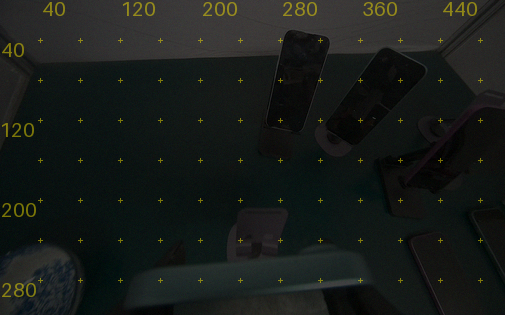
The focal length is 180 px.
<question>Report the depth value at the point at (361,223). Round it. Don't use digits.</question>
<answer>thirty-three centimetres</answer>
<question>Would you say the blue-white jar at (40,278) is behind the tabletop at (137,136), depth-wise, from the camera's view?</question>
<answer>no</answer>
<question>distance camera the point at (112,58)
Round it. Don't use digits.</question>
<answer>forty-five centimetres</answer>
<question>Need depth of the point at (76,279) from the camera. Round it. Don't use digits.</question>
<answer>twenty-one centimetres</answer>
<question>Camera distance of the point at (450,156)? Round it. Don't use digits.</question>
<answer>twenty-seven centimetres</answer>
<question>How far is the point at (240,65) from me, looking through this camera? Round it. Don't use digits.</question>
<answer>forty-seven centimetres</answer>
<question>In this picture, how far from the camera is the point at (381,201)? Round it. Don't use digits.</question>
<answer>thirty-five centimetres</answer>
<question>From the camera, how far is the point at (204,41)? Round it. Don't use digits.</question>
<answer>forty-five centimetres</answer>
